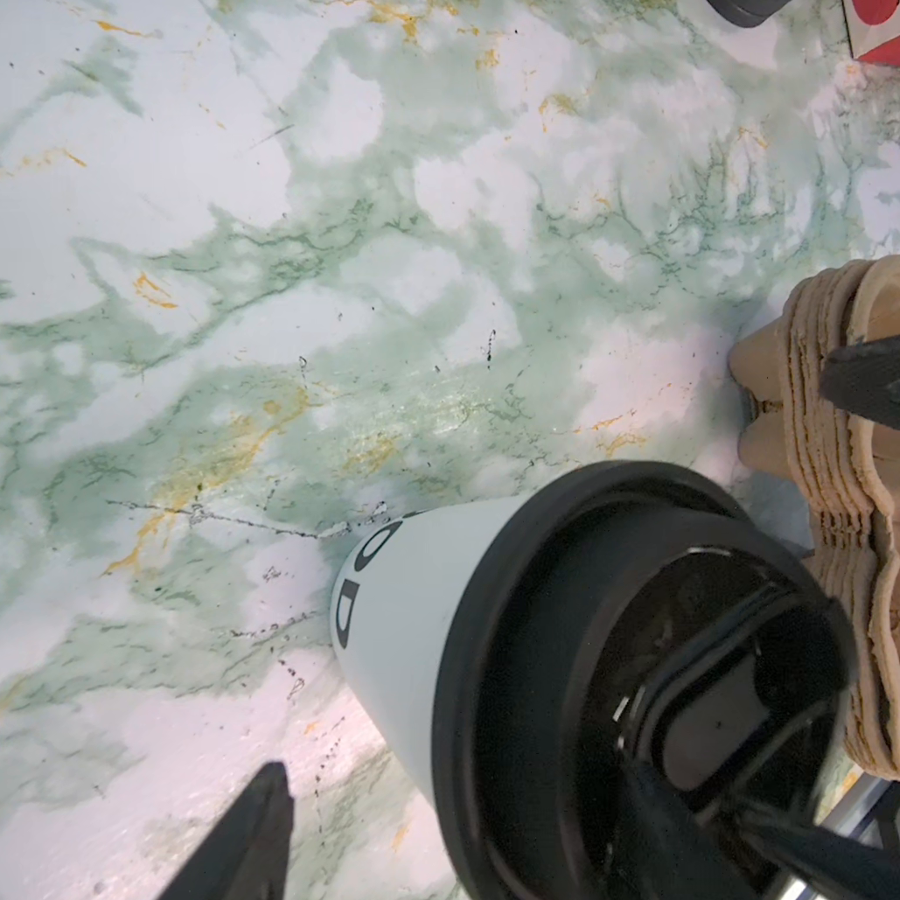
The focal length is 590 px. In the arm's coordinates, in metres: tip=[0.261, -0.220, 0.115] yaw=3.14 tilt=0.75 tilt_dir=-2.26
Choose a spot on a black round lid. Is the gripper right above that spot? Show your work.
Black round lid: at (574, 695)
Where the gripper would land: (440, 793)
Gap right in the picture ≈ 0.013 m
Gap up in the picture ≈ 0.017 m
Picture right, in the arm's axes = (cos(yaw), sin(yaw)) = (cos(3.14), sin(3.14)) = (-1.000, 0.002)
Picture up, in the arm's axes = (-sin(yaw), cos(yaw)) = (-0.002, -1.000)
Move = gap right × picture right + gap up × picture up = 0.013 × (-1.000, 0.002) + 0.017 × (-0.002, -1.000) = (-0.013, -0.017) m
New position = tip + move = (0.261, -0.220) + (-0.013, -0.017) = (0.248, -0.237) m
Length of the move = √((-0.013)² + (-0.017)²) = 0.021 m
Lined up (within 0.02 m)? 0.021 ≥ 0.02, so no
